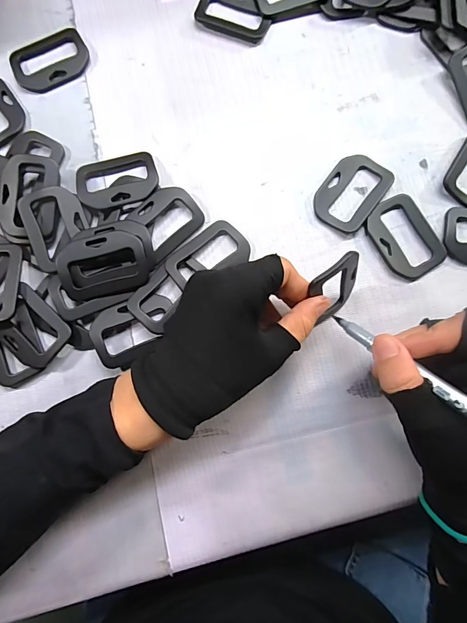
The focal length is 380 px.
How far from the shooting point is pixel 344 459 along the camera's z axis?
0.876 feet

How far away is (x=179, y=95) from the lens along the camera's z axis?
295 mm

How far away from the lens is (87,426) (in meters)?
0.205

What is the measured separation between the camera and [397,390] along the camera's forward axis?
0.688 feet

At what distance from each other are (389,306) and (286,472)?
13.9 cm

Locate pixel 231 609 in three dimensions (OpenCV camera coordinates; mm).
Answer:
(-2, 246, 319)

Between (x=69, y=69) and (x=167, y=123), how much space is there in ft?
0.298

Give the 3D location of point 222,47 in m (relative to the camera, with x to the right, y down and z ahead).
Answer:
(-0.009, -0.216, 0.298)

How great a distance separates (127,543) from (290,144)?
1.027 ft

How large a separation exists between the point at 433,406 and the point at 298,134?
21.5cm

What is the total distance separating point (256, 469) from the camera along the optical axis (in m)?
0.265

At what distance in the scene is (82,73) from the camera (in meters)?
0.295

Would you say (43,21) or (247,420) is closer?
(247,420)

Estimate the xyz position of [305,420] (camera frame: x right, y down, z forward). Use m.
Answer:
(0.051, 0.077, 0.269)

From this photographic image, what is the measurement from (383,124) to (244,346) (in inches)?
8.59

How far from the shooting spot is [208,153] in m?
0.291

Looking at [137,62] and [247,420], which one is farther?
[137,62]

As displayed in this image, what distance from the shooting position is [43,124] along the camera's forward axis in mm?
289

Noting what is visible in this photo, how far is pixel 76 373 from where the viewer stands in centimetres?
26.9

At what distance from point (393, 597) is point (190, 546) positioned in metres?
0.269
